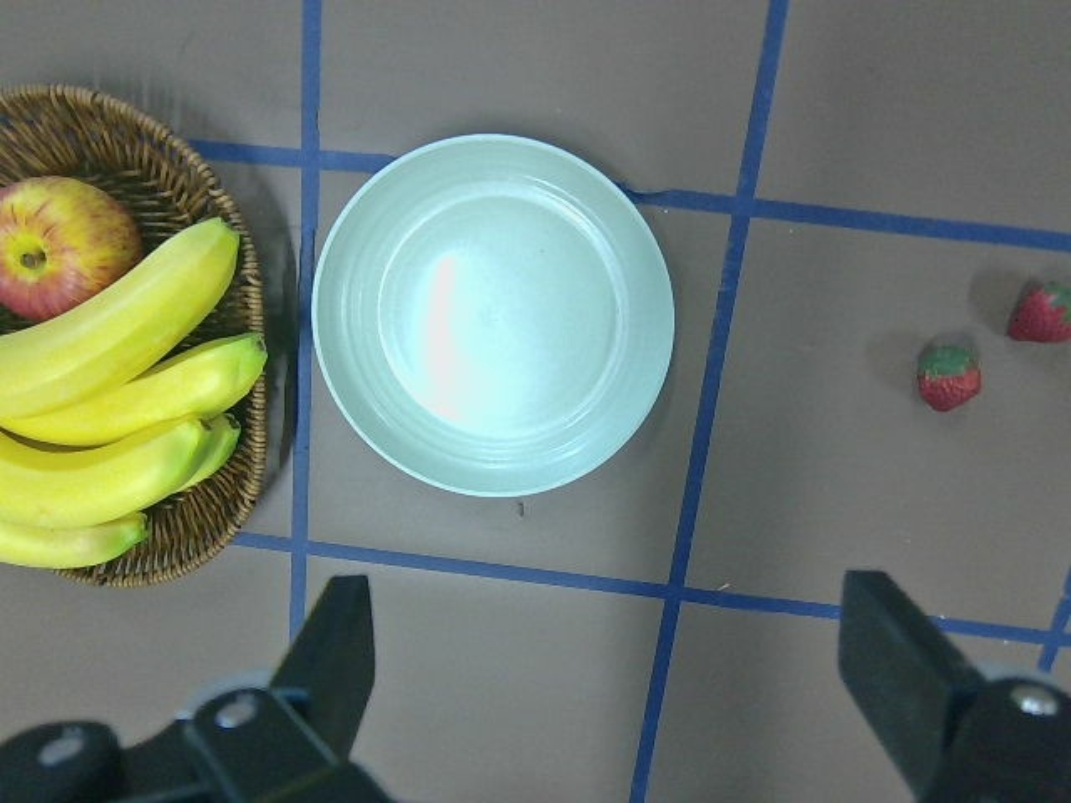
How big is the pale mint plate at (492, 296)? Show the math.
Actual size ~ 19.7 cm
Edge pixels: (363, 186), (621, 444)
Size in pixels = sqrt((621 - 363)**2 + (444 - 186)**2) = 365 px
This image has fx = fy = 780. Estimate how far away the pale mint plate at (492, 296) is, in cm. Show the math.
Depth = focal length * actual size / size in pixels = 780 * 19.7 / 365 = 42.1 cm
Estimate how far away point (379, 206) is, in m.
0.417
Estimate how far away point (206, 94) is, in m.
0.424
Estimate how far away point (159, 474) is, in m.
0.400
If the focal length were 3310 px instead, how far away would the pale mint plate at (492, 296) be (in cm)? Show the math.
Depth = focal length * actual size / size in pixels = 3310 * 19.7 / 365 = 178.6 cm
